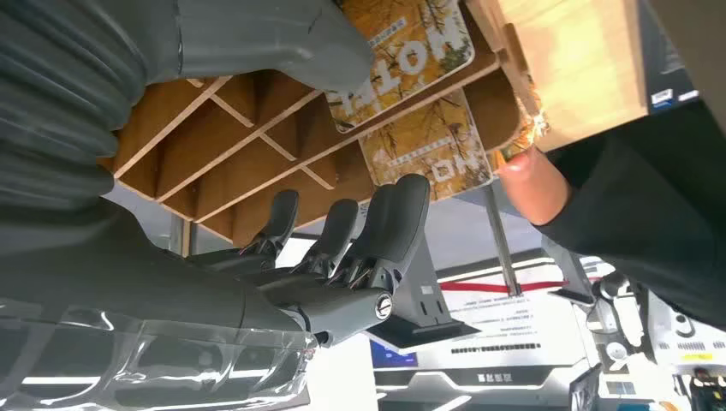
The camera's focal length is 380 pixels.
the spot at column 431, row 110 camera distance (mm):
190
